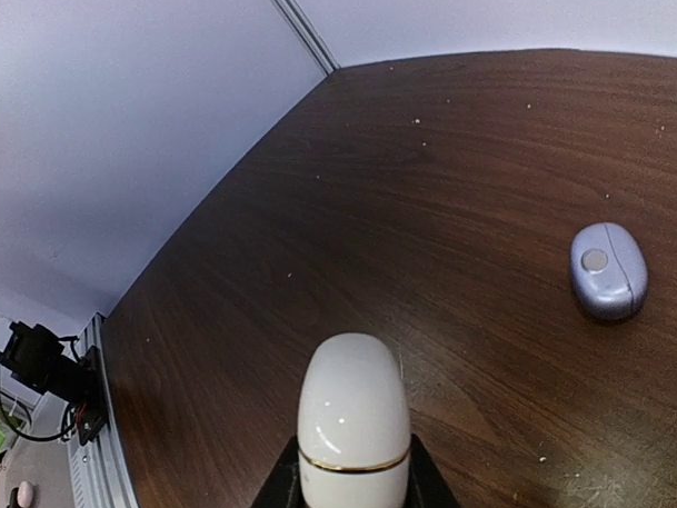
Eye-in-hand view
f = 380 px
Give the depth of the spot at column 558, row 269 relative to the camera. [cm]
Around 22.3 cm.
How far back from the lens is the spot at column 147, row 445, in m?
Around 0.330 m.
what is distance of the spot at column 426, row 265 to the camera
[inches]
Around 11.5 in.
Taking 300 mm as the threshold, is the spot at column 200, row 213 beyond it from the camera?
Yes.
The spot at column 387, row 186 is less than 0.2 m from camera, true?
No.
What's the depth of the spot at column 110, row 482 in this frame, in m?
Around 0.320 m.
